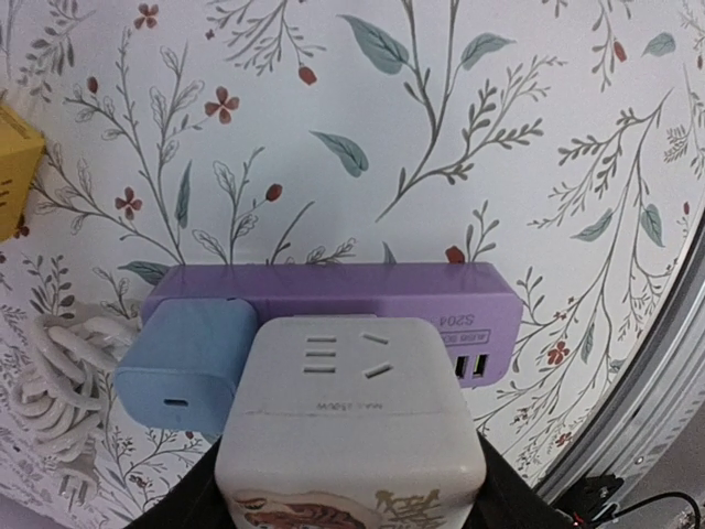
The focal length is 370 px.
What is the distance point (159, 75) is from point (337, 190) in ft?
0.299

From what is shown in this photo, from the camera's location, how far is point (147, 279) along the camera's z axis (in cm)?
16.4

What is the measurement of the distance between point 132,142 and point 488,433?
258mm

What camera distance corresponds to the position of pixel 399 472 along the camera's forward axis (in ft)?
0.200

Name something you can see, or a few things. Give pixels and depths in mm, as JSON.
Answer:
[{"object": "purple plastic power strip", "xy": [331, 292], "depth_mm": 139}, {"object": "white plastic cube plug", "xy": [353, 408], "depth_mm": 75}, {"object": "pale blue charger block", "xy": [182, 369], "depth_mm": 98}]

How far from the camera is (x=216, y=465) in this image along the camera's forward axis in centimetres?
6.3

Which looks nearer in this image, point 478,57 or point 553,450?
point 478,57

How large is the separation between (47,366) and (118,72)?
0.487 feet

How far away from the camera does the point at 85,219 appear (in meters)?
0.151

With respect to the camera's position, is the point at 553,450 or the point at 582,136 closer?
the point at 582,136

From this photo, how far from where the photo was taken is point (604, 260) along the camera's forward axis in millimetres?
171

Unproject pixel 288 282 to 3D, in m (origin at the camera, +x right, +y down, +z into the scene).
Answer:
(-0.024, 0.009, 0.146)

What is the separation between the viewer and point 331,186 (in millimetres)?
152

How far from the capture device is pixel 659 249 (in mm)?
170

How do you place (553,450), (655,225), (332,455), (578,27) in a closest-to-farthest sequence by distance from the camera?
(332,455), (578,27), (655,225), (553,450)

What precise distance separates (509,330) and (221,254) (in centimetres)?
12.9

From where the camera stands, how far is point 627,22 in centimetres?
12.3

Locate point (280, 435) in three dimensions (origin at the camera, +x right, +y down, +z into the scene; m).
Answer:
(-0.013, 0.034, 0.067)
